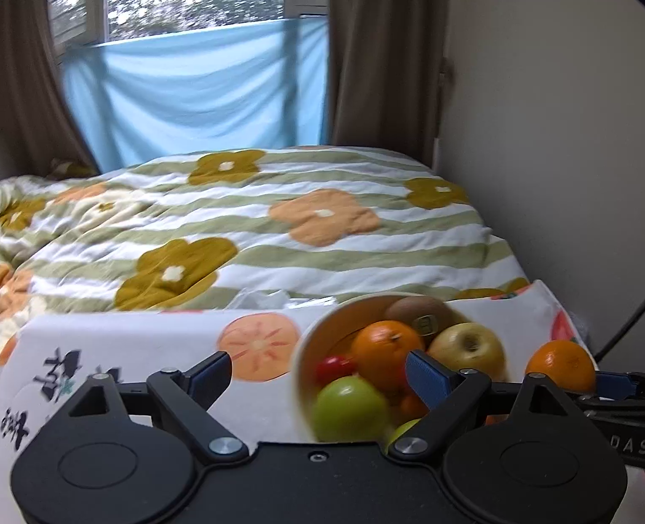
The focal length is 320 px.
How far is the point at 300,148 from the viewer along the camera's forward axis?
1188 millimetres

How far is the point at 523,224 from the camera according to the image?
2.802ft

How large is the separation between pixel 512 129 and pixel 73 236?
143.3 cm

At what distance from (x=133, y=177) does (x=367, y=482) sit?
123.8 cm

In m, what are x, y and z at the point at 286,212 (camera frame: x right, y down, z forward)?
(-0.096, -0.133, 0.825)

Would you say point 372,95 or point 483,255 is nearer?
point 483,255

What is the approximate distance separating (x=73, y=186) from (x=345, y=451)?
138.9 centimetres

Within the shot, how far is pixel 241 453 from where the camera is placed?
56 mm

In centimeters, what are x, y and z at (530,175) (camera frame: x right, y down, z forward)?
(64.1, -27.8, 79.0)

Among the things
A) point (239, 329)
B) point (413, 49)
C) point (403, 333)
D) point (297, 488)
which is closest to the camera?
point (297, 488)

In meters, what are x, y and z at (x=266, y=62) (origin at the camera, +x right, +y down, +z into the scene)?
(-0.248, -0.917, 1.210)

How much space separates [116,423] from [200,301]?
20.64 inches

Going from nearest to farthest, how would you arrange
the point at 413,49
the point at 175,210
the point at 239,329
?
the point at 239,329 → the point at 175,210 → the point at 413,49

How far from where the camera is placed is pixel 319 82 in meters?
1.32

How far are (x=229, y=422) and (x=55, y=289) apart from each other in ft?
2.35

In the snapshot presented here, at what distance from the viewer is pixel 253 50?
3.815 ft

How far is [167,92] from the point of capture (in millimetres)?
1184

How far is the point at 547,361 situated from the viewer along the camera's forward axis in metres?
0.16

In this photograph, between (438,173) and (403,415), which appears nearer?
(403,415)

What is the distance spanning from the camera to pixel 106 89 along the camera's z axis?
3.522 ft

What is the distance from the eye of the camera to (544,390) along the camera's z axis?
0.08 metres

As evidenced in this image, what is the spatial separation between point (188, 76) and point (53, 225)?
2.890ft

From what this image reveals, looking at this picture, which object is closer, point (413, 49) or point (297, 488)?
point (297, 488)
